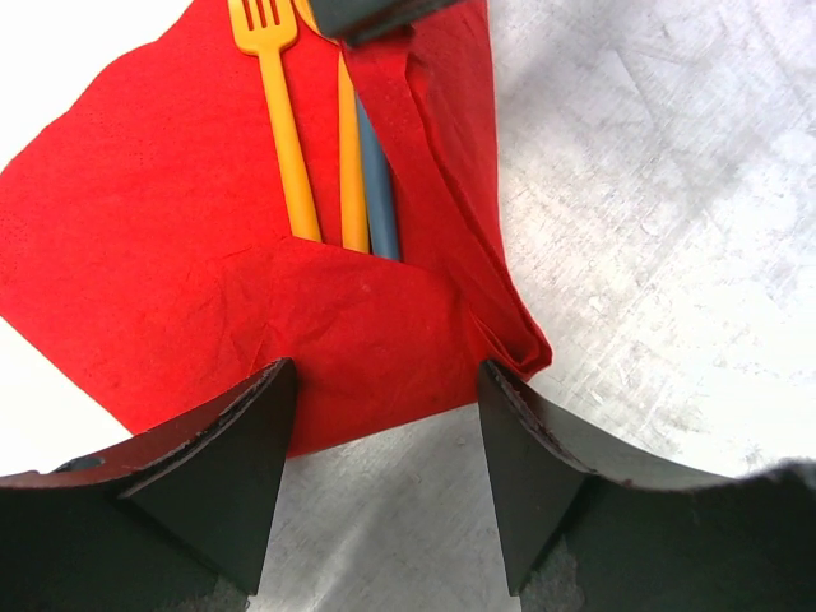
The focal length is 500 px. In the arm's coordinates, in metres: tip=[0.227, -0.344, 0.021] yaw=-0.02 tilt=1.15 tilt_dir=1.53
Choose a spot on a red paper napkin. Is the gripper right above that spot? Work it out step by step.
Red paper napkin: at (157, 277)
Going straight down, the gripper lands at: (388, 369)
Offset right in the image ≈ -0.075 m
Offset up in the image ≈ 0.030 m
Image right, in the arm's axes = (cos(yaw), sin(yaw)) = (cos(-0.02), sin(-0.02)) = (1.000, -0.020)
Image up, in the arm's axes = (-sin(yaw), cos(yaw)) = (0.020, 1.000)
Move = offset right * image right + offset up * image up = -0.075 * (1.000, -0.020) + 0.030 * (0.020, 1.000) = (-0.074, 0.032) m
New position = tip + move = (0.227, -0.344) + (-0.074, 0.032) = (0.153, -0.312) m
Distance to move = sqrt((-0.074)^2 + 0.032^2) = 0.081 m
Lined up (within 0.02 m)? 0.081 >= 0.02, so no
